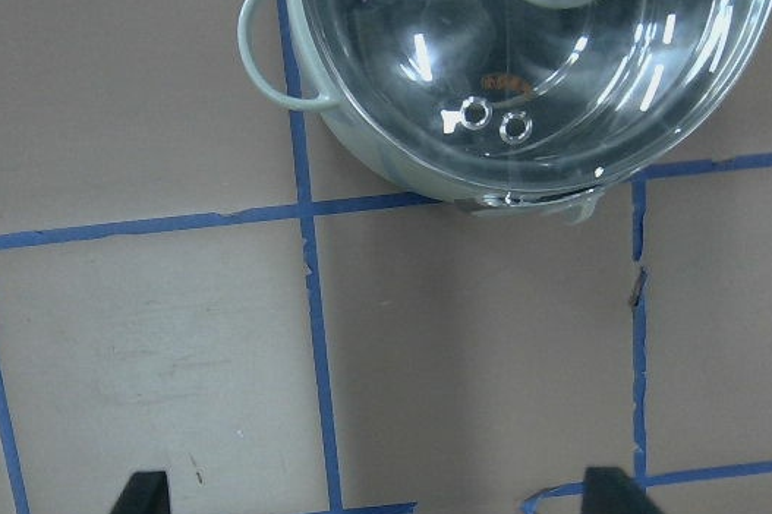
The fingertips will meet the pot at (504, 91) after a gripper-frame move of 95 millimetres right, 124 millimetres up and 309 millimetres forward.
